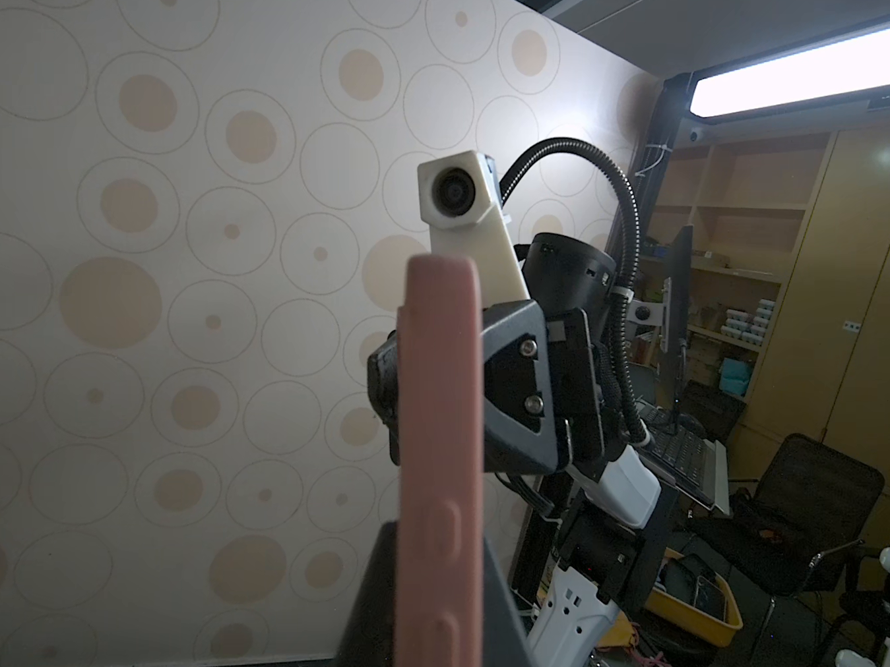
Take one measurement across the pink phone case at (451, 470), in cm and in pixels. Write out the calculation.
Actual size ≈ 1.0 cm
Edge pixels: (400, 470), (481, 471)
Apparent size = √((481 − 400)² + (471 − 470)²) = 81 px
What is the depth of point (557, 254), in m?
0.283
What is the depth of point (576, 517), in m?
0.493
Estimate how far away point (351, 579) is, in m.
0.705
